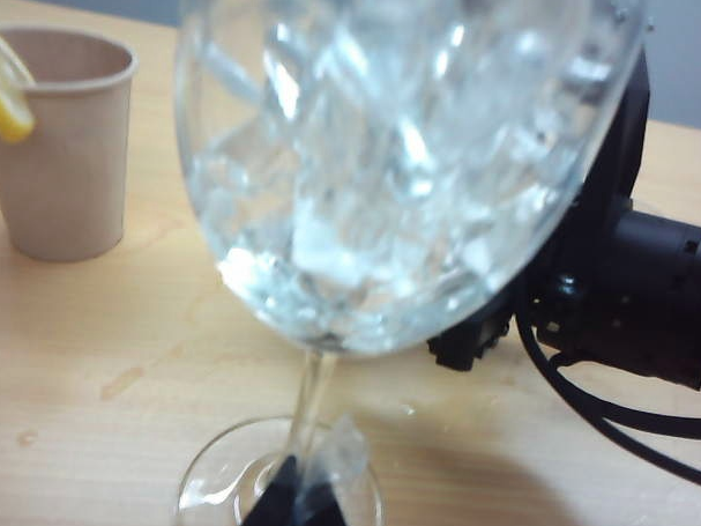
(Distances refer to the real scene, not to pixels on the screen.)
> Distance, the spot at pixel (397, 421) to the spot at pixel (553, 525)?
0.072 meters.
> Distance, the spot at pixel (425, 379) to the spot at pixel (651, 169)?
0.452 meters.
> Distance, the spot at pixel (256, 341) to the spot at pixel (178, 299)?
0.046 meters.
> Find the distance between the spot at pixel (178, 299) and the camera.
0.261 meters.
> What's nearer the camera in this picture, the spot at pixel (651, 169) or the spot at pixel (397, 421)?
The spot at pixel (397, 421).
